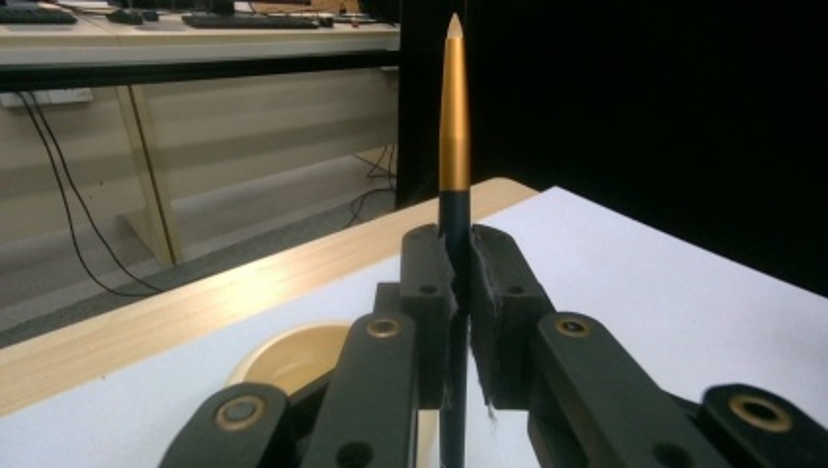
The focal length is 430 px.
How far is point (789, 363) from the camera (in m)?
0.374
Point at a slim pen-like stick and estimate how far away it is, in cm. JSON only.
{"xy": [455, 174], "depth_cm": 8.8}
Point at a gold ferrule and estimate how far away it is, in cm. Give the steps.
Position in the image: (455, 137)
Edges: (455, 38), (455, 190)
Apparent size = 190 - 38 = 152 px
Real size ≈ 3.2 cm
Distance from the camera = focal length * real size / apparent size = 430 * 3.2 / 152 = 9.1 cm
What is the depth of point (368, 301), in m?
0.391
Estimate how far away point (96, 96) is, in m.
1.083
